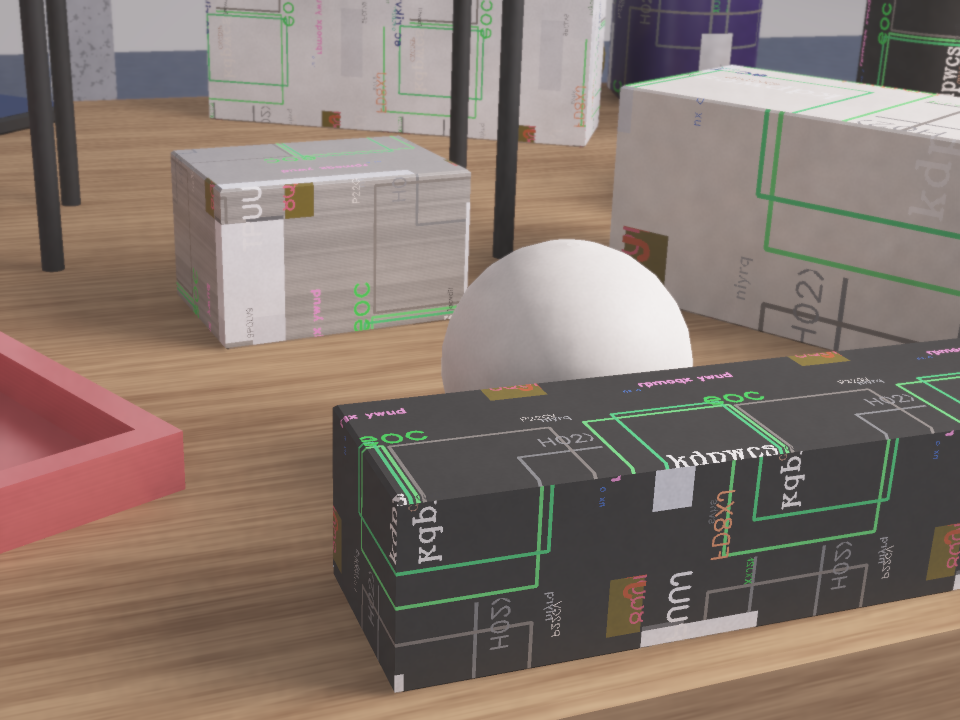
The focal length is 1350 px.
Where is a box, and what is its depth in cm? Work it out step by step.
Position in the image: (318, 237)
Opposite edges: (175, 251), (468, 232)
Size in pixels = √((468 - 175)² + (251 - 232)²) = 294 px
Physical size ≈ 9.1 cm
Depth = focal length × physical size / size in pixels = 1350 × 9.1 / 294 = 41.8 cm
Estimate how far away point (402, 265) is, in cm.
40.3
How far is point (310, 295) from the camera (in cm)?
39.3
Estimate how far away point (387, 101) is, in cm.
67.5
